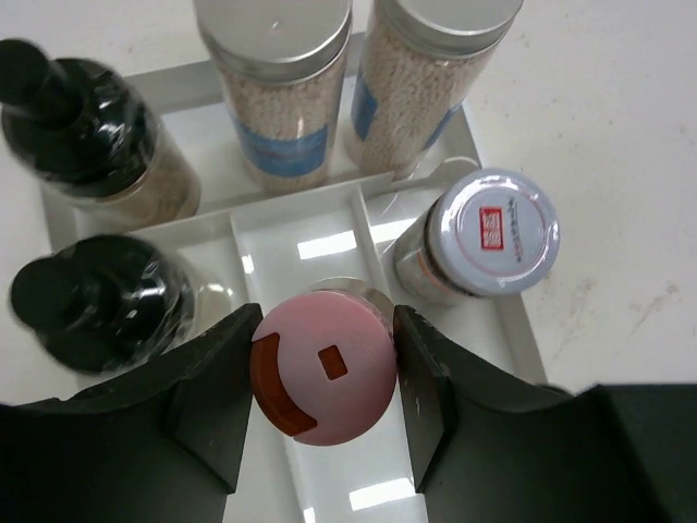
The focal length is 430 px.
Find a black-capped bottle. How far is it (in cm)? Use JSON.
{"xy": [78, 128], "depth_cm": 17.1}
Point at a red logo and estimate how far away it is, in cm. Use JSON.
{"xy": [490, 215], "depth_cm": 20.0}
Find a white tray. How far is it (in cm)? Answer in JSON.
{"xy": [334, 229], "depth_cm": 29.1}
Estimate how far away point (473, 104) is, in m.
0.321
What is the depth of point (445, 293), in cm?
23.5
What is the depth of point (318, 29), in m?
0.152
